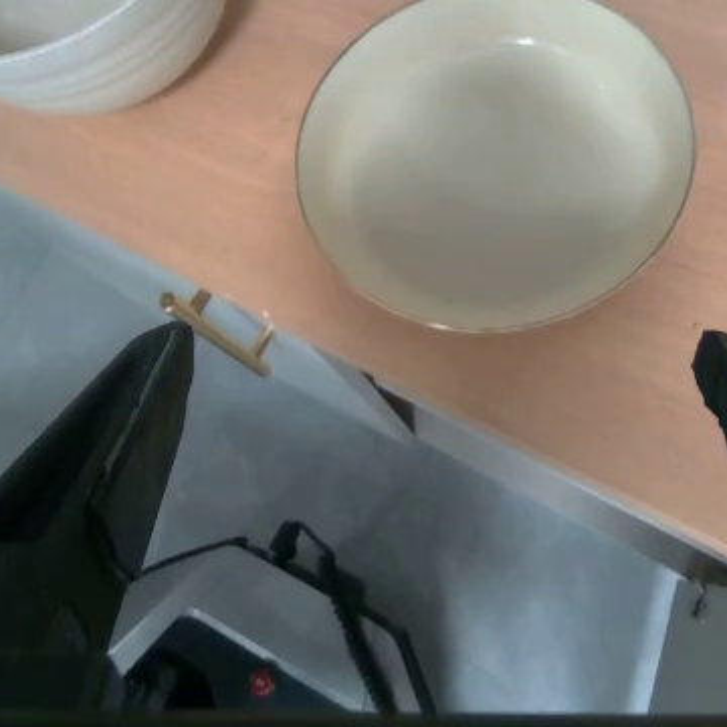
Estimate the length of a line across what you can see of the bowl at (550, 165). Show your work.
True span ≈ 14.9 cm
Opposite edges: (297, 165), (693, 165)
Span in pixels = 693 - 297 = 396 px
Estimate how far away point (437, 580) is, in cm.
99.8
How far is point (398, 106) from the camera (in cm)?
28.4
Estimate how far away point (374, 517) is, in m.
1.038
